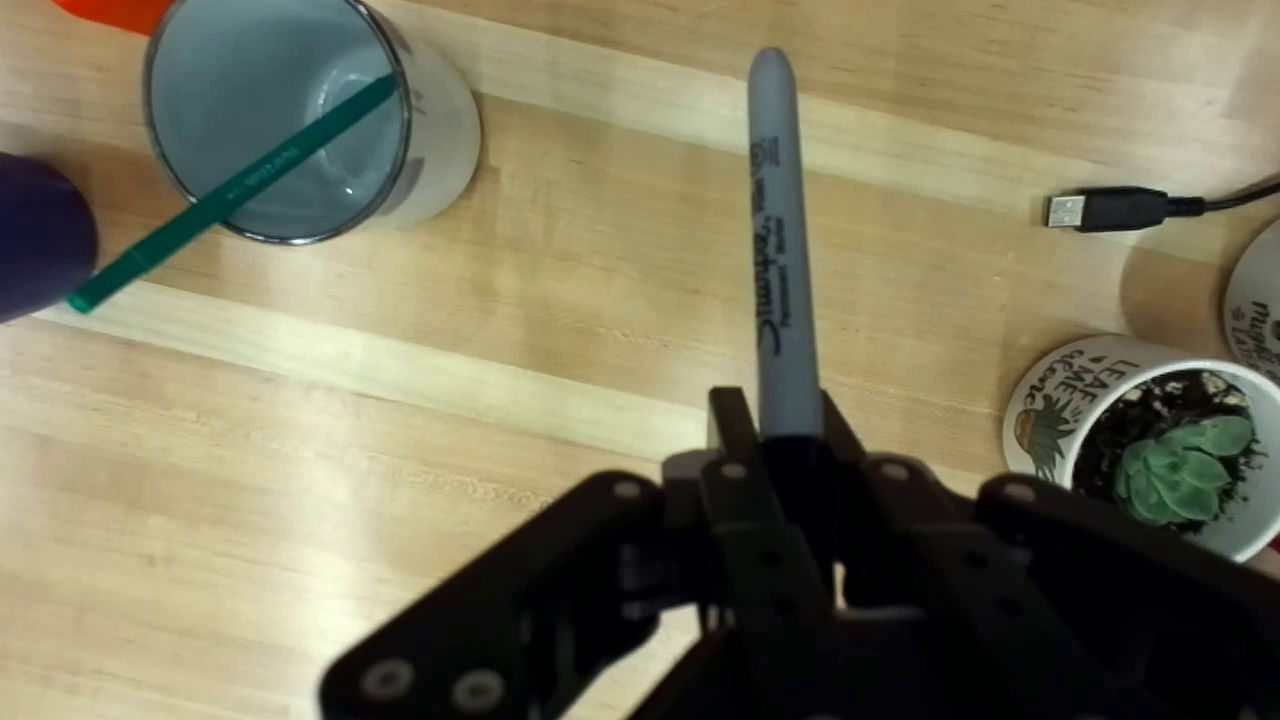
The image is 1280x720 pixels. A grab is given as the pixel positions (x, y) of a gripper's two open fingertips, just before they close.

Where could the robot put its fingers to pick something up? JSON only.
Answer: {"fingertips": [[1119, 257], [1122, 157]]}

